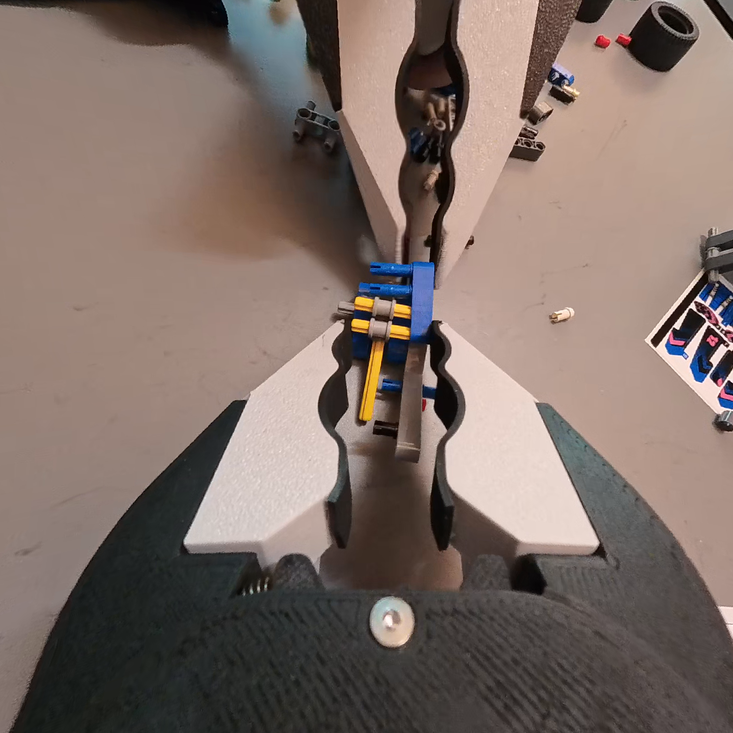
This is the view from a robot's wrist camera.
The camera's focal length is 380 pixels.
> The point at (237, 537) is it farther from camera than the point at (221, 238)?
No
> How far off is the point at (410, 318) from whoever took this picture? (in centimetres) Leave out the unit.
14.2
> What distance separates the point at (662, 531) from the camera? (in centimetres) Leave out the unit.
6.2
> What's the length of the vector from the point at (221, 238) to the point at (662, 531)? (in centimetres) Leave out the unit.
17.7
> Can you measure the point at (347, 35) to the point at (395, 148)? (in centimetres) Leave out the unit.
3.5
> Is the distance from the camera to the point at (347, 35) smaller than the distance from the camera to the point at (719, 512)?
Yes
> What distance separates the point at (237, 537) from the point at (410, 318)? (in centimetres) Leave out the unit.
9.8
